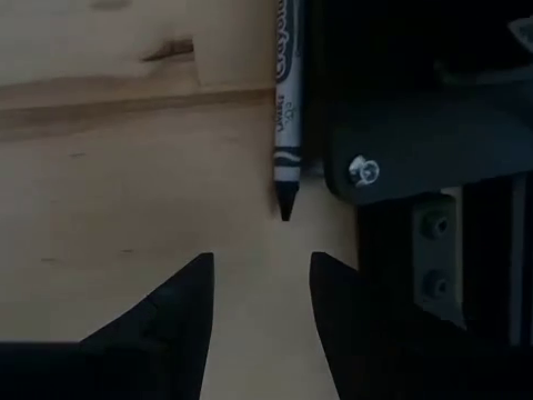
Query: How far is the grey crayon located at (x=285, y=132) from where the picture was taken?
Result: Roughly 4.2 inches
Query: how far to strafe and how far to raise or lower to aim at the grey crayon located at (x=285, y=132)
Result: 0.2 inches right and 1.5 inches up
